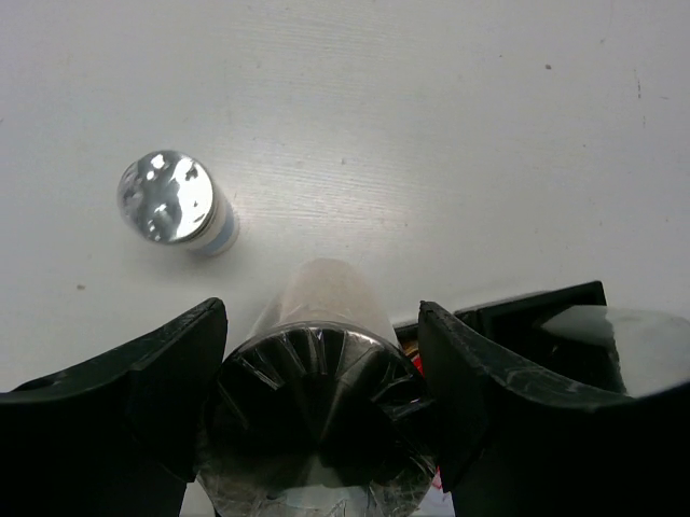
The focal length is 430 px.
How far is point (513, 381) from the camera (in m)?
0.078
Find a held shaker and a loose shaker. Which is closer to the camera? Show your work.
Held shaker: pixel (319, 409), depth ≈ 10.5 cm
Loose shaker: pixel (173, 205), depth ≈ 25.9 cm
Depths: 10.5 < 25.9
Closer: held shaker
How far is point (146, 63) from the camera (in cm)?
40.4
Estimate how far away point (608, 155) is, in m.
0.462
